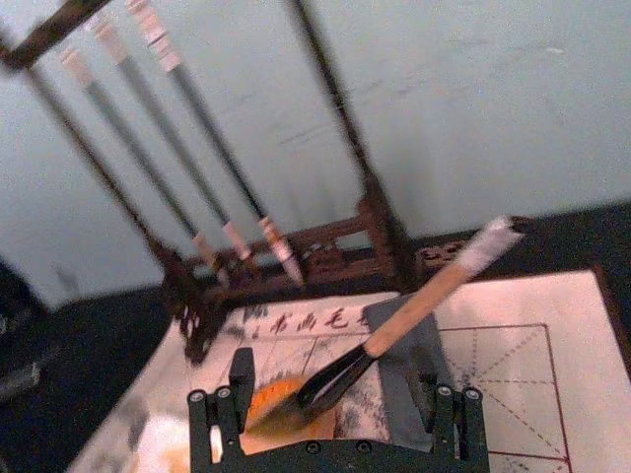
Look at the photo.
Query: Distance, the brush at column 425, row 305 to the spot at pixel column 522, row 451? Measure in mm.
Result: Close to 107 millimeters.
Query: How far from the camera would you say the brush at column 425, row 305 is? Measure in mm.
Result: Maybe 220 millimeters.
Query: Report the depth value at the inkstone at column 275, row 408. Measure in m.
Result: 0.287 meters or so.
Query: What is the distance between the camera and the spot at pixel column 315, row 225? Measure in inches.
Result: That's 19.7 inches.
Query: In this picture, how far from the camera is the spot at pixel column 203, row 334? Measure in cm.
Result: Estimated at 44.9 centimeters.
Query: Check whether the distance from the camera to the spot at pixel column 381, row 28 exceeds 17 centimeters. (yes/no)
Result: yes
